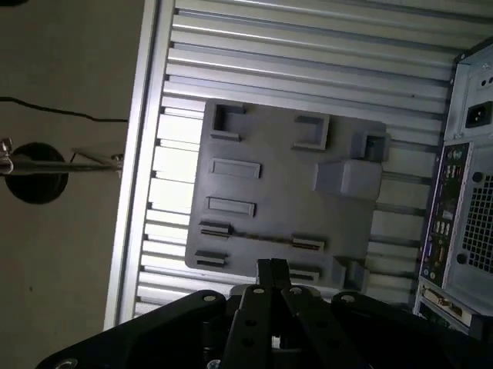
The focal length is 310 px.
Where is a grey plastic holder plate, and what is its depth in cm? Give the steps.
Position in the image: (259, 207)
Endpoints: (195, 182), (373, 207)
Size in the image = sqrt((373 - 195)**2 + (207 - 182)**2) = 180 px
Actual size ~ 21.6 cm
Distance from the camera = focal length * actual size / size in the image = 310 * 21.6 / 180 = 37.2 cm
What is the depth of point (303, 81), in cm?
36.4
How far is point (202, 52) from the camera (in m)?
0.365
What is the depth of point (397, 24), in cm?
35.6
